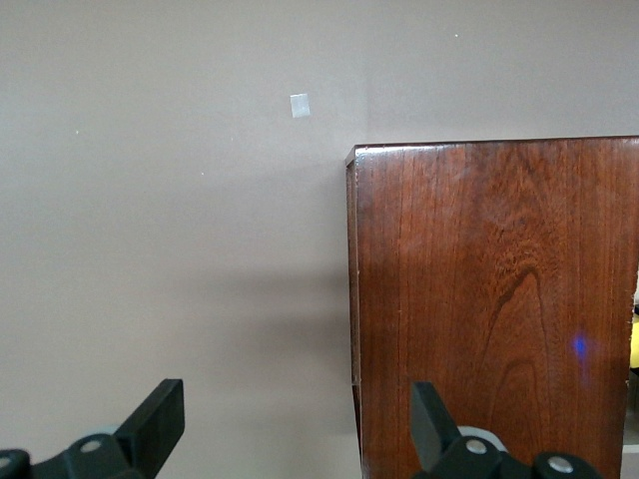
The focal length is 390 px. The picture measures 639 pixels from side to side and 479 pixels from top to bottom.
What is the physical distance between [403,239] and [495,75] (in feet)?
1.078

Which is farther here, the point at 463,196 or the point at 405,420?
the point at 405,420

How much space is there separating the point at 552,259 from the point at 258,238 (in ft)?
1.207

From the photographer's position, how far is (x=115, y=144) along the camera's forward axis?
1.770 feet

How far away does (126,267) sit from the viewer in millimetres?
567

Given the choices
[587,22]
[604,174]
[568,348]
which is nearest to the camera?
[604,174]

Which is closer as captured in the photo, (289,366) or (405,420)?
(405,420)

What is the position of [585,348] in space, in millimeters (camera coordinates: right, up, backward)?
(247, -99, -360)

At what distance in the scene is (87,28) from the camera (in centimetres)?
51.7

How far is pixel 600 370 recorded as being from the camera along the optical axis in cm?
36.3

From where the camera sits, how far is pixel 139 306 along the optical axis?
0.575 m

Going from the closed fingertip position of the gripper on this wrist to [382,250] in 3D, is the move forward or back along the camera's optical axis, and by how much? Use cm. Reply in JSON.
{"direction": "forward", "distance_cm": 18.3}

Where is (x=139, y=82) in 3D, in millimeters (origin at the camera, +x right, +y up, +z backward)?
(-251, 222, -527)

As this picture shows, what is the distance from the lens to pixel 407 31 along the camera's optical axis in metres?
0.514

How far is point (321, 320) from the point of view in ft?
1.890

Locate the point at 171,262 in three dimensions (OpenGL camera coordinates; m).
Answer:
(-0.221, -0.028, -0.565)

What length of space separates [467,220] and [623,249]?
145 millimetres

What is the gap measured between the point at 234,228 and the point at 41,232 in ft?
0.930

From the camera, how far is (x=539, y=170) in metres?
0.336

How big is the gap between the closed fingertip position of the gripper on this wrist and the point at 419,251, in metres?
0.215

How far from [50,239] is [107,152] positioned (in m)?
0.157

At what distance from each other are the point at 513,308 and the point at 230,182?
0.390 metres

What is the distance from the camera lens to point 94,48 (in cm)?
52.0

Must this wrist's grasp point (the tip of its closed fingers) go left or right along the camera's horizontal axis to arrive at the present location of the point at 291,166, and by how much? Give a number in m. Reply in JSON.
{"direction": "left", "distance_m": 0.034}

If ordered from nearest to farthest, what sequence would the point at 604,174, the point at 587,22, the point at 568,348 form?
the point at 604,174 < the point at 568,348 < the point at 587,22

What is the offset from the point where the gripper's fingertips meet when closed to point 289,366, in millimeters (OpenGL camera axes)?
(-41, -125, -423)

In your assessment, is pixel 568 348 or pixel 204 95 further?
pixel 204 95
